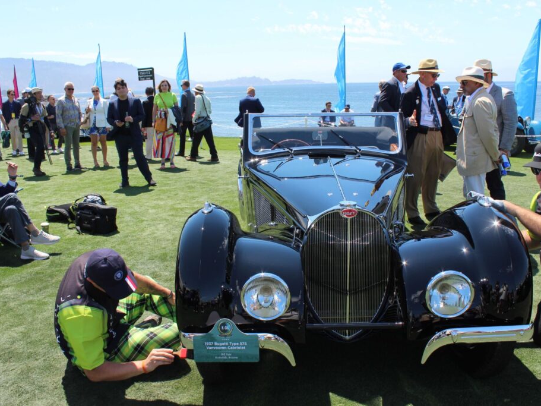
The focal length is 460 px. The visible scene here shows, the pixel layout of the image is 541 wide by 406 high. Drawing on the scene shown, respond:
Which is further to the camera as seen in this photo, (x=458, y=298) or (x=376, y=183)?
(x=376, y=183)

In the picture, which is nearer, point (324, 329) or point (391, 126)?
point (324, 329)

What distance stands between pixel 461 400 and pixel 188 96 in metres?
10.4

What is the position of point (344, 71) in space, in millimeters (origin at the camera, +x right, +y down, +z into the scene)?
(2987, -5345, 18580)

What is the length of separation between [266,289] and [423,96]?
14.2 feet

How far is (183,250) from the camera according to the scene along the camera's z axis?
9.61ft

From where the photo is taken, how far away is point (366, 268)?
3052mm

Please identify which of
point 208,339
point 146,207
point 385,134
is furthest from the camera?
point 146,207

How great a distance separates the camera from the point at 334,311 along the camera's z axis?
10.0 ft

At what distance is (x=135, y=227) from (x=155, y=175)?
3.88 meters

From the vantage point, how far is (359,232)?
9.91ft

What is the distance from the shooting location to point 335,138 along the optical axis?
4710 millimetres

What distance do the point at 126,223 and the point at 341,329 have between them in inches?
182

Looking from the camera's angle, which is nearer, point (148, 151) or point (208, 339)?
point (208, 339)

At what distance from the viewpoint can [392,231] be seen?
3.51 m

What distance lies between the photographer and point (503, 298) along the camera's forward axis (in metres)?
2.68

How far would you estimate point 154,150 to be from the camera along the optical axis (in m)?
12.2

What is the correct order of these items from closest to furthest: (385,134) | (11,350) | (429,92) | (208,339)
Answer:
(208,339) → (11,350) → (385,134) → (429,92)

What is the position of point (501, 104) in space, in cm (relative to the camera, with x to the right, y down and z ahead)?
(312, -132, 612)

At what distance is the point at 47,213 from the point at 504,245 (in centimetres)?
621

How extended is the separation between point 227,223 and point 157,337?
2.98 feet

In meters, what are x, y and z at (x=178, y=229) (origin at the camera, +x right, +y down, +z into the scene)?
(-1.26, 0.37, 6.34)

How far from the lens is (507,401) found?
2696 millimetres
